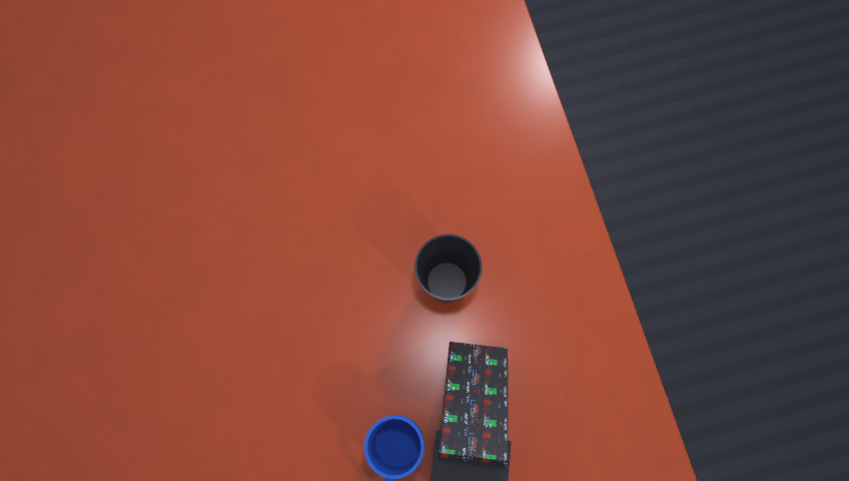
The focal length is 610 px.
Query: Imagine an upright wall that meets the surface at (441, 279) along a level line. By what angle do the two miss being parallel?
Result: About 90 deg
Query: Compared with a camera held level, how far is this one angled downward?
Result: About 75 deg
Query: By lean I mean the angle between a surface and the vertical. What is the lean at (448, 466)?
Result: About 90 deg
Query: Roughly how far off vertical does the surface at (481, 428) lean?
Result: About 54 deg
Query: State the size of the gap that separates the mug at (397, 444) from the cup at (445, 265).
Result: About 6.2 in
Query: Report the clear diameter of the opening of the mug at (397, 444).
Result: About 2.7 in
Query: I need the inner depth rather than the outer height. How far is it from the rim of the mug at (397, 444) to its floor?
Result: About 3.5 in
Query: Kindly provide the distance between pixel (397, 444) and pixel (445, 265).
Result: About 10.5 in
